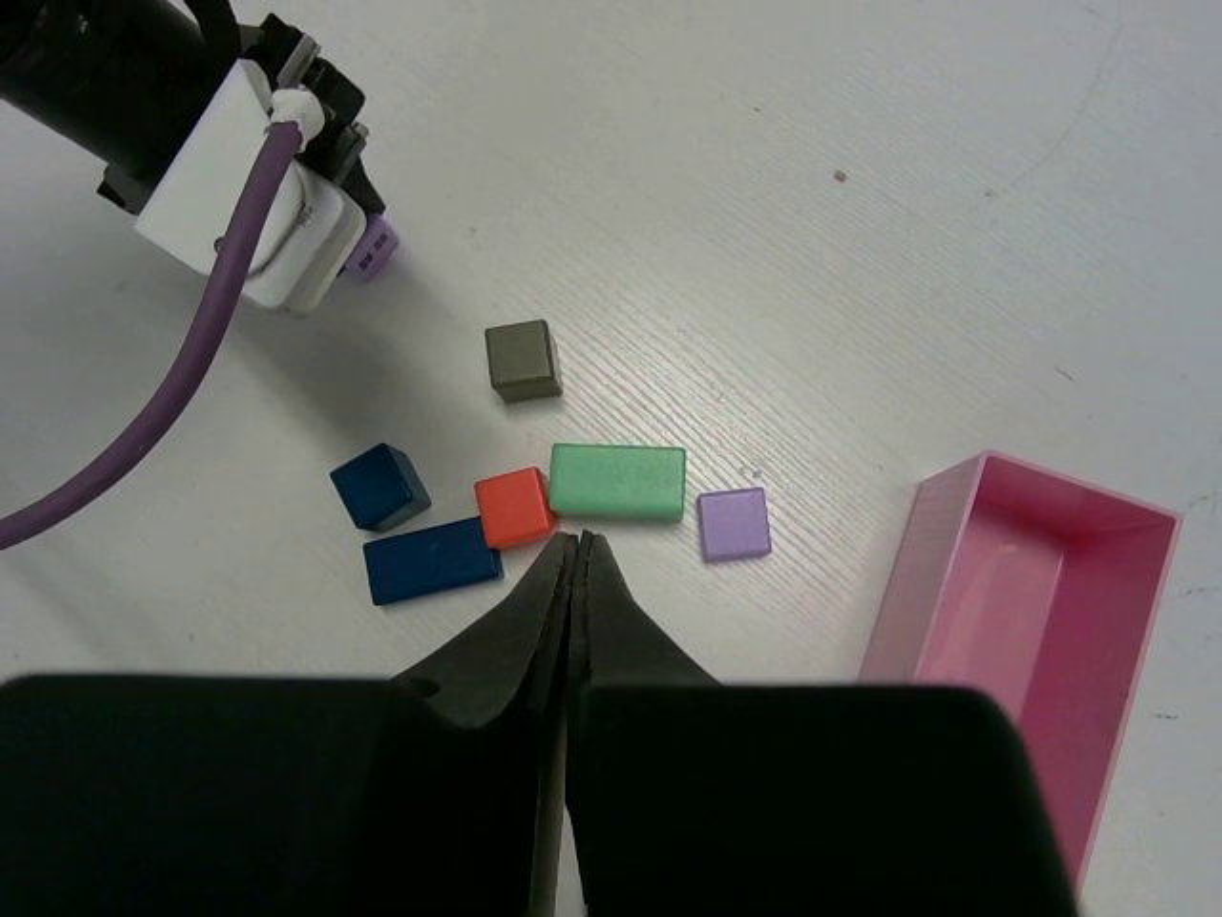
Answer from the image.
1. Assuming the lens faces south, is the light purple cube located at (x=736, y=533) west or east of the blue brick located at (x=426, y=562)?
west
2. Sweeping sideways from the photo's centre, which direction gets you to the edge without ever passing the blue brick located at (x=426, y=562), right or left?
right
